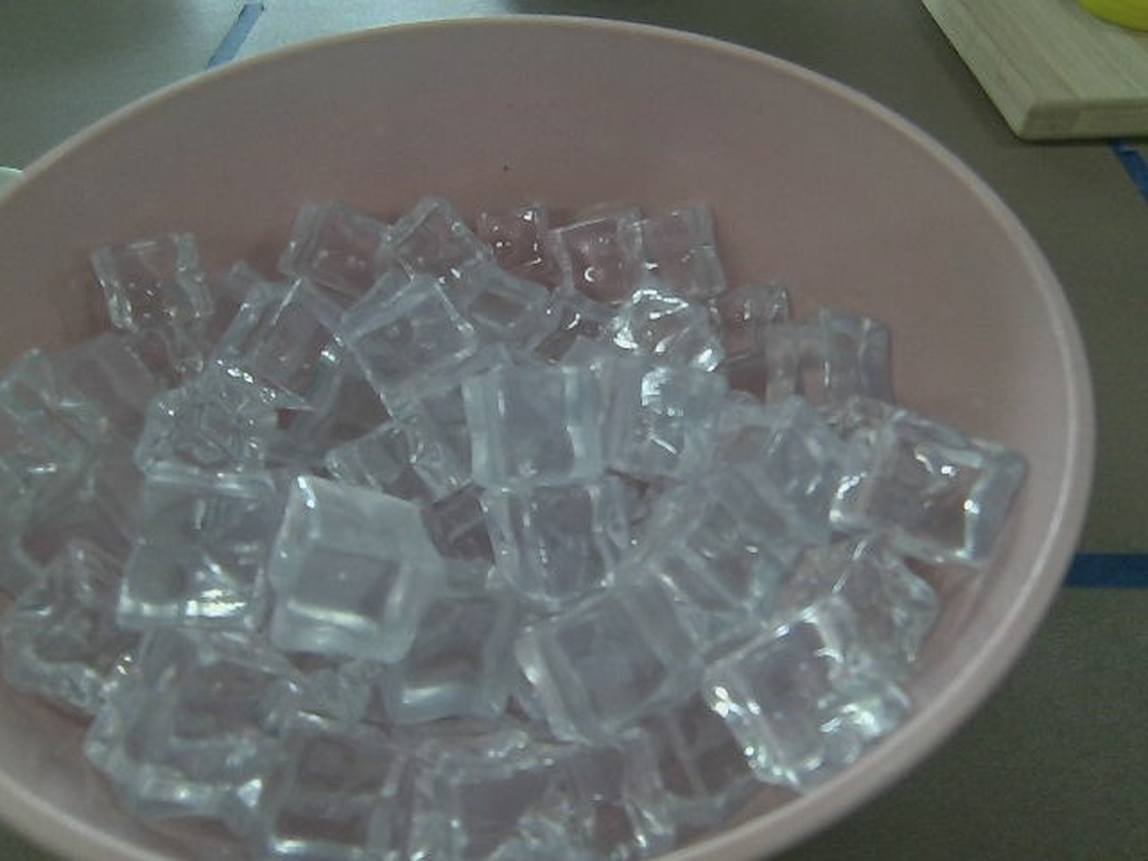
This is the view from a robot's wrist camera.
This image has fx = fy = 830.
Can I get the width of the ice seen at [356, 565], in centimetres? Answer in JSON. Answer: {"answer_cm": 2.6}
What is the depth value of the ice seen at [356, 565], in centimetres? Answer in JSON. Answer: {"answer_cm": 13.0}
